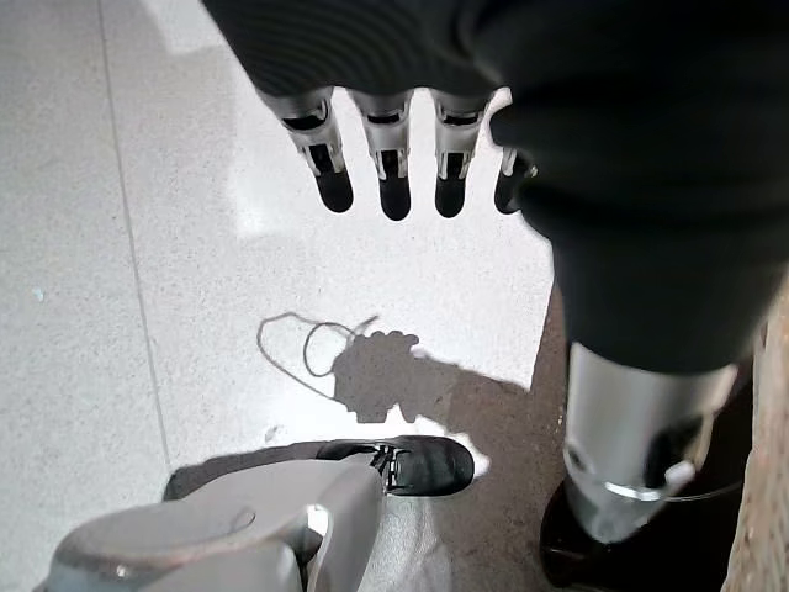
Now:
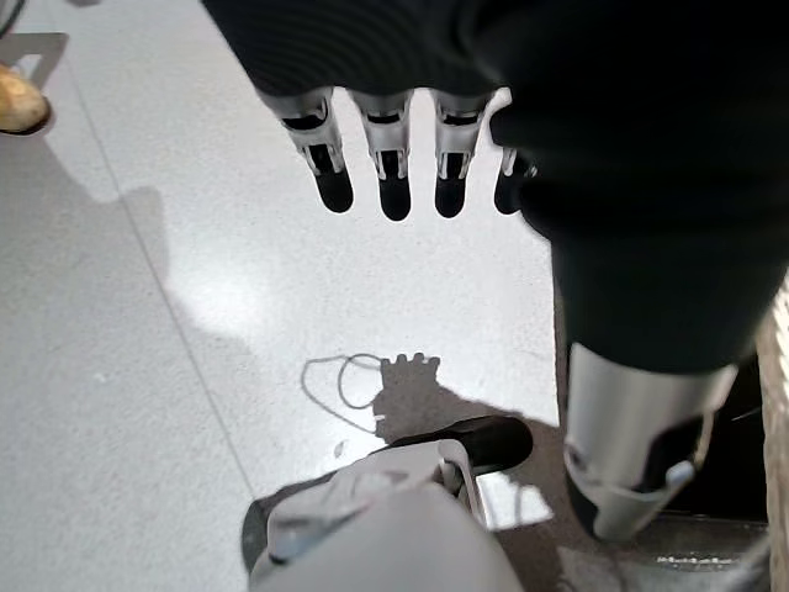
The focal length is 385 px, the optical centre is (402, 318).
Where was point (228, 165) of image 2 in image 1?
[234, 100]
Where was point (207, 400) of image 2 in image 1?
[145, 347]
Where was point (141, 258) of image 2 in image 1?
[114, 176]
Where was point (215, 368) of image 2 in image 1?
[162, 314]
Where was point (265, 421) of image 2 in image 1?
[201, 384]
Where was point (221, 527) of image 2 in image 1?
[125, 483]
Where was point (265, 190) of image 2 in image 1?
[267, 138]
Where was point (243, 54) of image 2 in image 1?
on the gripper
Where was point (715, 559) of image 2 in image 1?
out of view
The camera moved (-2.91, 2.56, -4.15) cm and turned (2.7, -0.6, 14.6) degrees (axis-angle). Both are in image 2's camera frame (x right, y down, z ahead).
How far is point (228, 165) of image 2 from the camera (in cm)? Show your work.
Same point in image 1: (234, 100)
Lens distortion: small
Corrected for the turn = (234, 100) rotated by (-2.7, 0.6, -14.6) degrees = (197, 171)
Disparity in x = 197 - 228 = -31 px
Pixels from centre = 197 - 402 = -205 px
Depth = (focal length * move right - pixels from centre * move ahead) / disparity = (385 * (-2.91) - (-205) * (-4.15)) / (-31) = (-1120.35 - 850.75) / (-31) = -1971.1 / (-31) = 63.6 cm
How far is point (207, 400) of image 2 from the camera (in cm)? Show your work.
Same point in image 1: (145, 347)
Lens distortion: small
Corrected for the turn = (145, 347) rotated by (-2.7, 0.6, -14.6) degrees = (166, 428)
Disparity in x = 166 - 207 = -41 px
Pixels from centre = 166 - 402 = -236 px
Depth = (focal length * move right - pixels from centre * move ahead) / disparity = (385 * (-2.91) - (-236) * (-4.15)) / (-41) = (-1120.35 - 979.4) / (-41) = -2099.75 / (-41) = 51.2 cm
